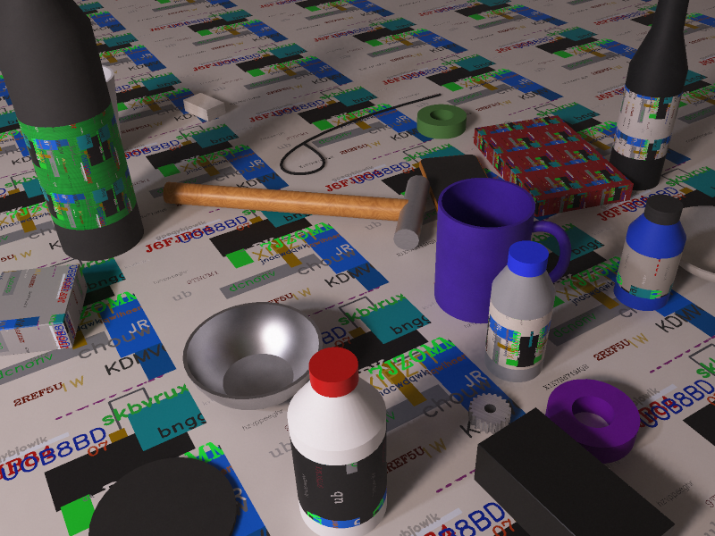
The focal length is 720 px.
Range to the bowl near (x=252, y=355)? Measure in cm. Round it. Spell it out. sixty-four centimetres
Range to the spot at (x=494, y=209)? Measure in cm. Round it. Spell it out. sixty-eight centimetres
Range to the box near (x=552, y=164)? Measure in cm. Round it. Spell it out. eighty-five centimetres
Range to the block near (x=205, y=106)? Measure in cm. Round it. Spell it out. one hundred two centimetres
Range to the spot at (x=165, y=303)? Measure in cm. Round it. Spell it out. seventy-one centimetres
Range to the spot at (x=472, y=452)? Measure in cm. Round it. Spell it out. fifty-five centimetres
